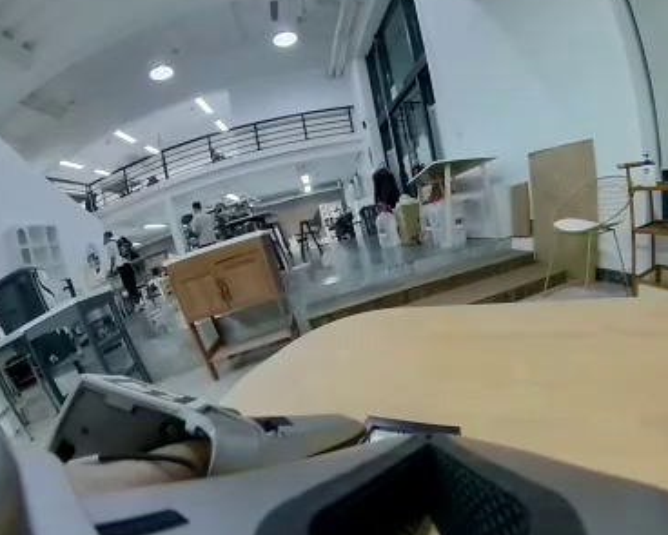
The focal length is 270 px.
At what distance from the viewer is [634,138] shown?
880mm

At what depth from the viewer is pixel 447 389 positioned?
32.5 cm

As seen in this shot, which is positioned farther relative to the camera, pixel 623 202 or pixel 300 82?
pixel 300 82

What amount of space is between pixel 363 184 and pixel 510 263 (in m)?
4.771

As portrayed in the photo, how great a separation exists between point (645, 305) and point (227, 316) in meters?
2.280

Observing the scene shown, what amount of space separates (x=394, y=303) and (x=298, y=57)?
6.730m

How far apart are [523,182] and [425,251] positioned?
3.712ft

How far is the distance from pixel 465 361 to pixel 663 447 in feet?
0.947

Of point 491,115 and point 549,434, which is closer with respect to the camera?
point 549,434

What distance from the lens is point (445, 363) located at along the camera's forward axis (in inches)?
15.10

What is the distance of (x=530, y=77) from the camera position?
1.559 m

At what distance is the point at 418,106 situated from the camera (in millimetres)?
4271

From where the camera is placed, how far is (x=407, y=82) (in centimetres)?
426.9

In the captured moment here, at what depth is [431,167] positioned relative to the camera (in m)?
2.262

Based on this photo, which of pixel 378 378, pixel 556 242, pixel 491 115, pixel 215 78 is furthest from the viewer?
pixel 215 78

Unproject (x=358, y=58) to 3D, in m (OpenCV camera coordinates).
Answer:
(0.243, -4.756, 5.616)

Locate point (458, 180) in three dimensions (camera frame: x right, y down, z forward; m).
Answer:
(1.422, -1.089, 2.976)

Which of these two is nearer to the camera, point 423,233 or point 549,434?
point 549,434

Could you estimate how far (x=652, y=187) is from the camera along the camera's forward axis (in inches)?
26.37

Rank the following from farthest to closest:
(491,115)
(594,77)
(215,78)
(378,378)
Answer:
(215,78), (491,115), (594,77), (378,378)

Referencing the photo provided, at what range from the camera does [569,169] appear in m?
1.418

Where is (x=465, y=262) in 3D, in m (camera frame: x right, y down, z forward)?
(1.058, -0.061, 2.045)

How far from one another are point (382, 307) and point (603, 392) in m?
1.629
